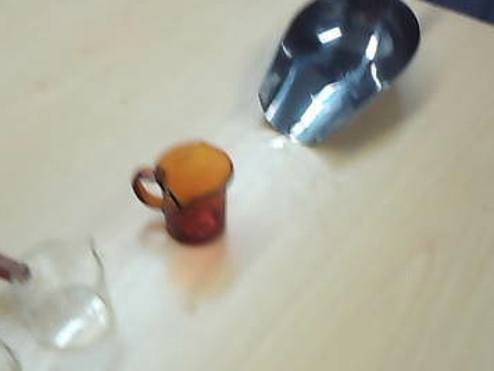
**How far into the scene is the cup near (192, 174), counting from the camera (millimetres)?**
475 mm

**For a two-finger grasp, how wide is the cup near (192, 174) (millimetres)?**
66 mm

